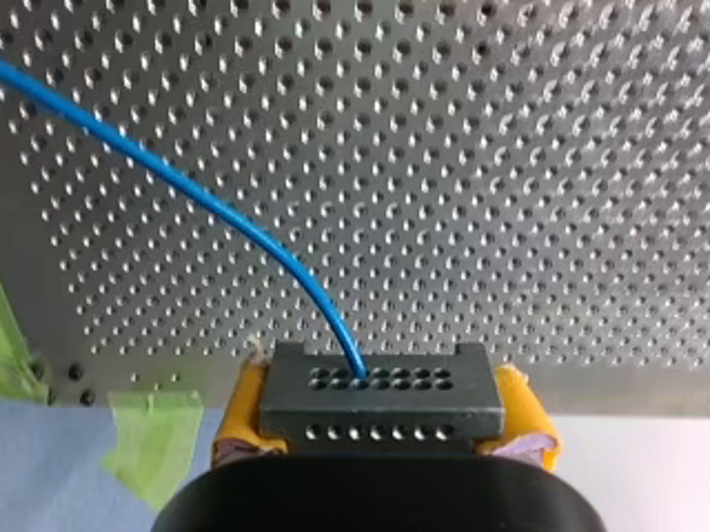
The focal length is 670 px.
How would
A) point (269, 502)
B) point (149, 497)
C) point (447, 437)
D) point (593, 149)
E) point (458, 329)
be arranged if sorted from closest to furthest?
point (269, 502) → point (447, 437) → point (593, 149) → point (458, 329) → point (149, 497)

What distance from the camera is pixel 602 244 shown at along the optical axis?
0.418 m

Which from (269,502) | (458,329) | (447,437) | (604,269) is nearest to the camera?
(269,502)

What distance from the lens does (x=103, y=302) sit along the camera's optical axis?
459 millimetres

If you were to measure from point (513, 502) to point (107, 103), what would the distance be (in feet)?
1.128

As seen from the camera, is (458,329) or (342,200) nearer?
(342,200)

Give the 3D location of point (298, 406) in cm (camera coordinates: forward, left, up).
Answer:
(11.1, 0.9, -2.3)

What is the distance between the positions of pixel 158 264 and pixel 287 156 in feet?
0.402

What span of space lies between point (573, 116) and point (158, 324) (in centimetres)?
30.5

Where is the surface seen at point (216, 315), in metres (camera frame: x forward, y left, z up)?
(0.465, 0.096, -0.035)

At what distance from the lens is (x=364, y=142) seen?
37.6cm

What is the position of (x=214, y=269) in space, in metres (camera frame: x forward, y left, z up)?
(0.437, 0.092, -0.002)

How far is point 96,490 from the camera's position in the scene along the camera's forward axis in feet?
2.248

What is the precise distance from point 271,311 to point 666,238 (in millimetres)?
261

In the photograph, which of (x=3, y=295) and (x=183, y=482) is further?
(x=183, y=482)

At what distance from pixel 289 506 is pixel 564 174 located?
0.344 metres

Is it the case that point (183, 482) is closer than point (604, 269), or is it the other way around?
point (604, 269)

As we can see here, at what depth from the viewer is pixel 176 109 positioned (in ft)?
1.212

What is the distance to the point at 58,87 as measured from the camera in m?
0.360

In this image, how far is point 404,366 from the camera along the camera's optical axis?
12.1cm

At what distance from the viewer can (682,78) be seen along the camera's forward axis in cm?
34.8

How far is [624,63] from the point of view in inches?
13.48
